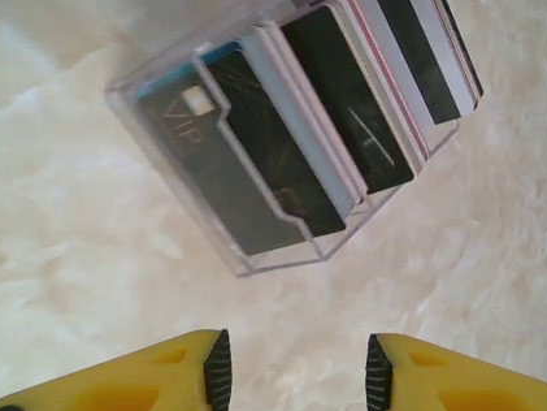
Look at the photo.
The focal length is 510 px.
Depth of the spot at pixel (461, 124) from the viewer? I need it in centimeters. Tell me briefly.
About 36.3 cm.
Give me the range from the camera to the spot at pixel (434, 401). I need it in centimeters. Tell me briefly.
About 6.7 cm from the camera.
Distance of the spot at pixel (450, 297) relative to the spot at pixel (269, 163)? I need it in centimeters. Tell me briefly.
Just about 21.6 cm.
